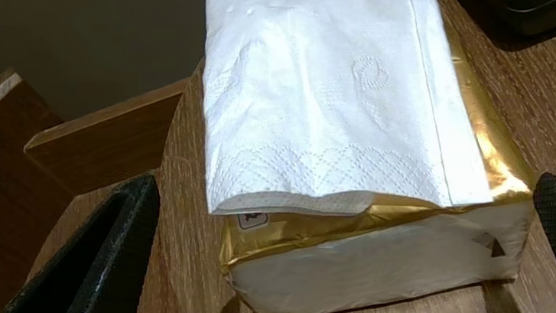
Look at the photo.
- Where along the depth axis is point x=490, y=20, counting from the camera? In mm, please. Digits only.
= 271
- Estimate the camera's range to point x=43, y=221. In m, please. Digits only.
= 0.401
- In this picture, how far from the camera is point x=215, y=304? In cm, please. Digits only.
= 20.6
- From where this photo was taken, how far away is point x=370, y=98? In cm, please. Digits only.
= 15.0
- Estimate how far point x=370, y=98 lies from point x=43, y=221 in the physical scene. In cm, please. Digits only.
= 33.8
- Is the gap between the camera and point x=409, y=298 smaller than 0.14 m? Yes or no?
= No
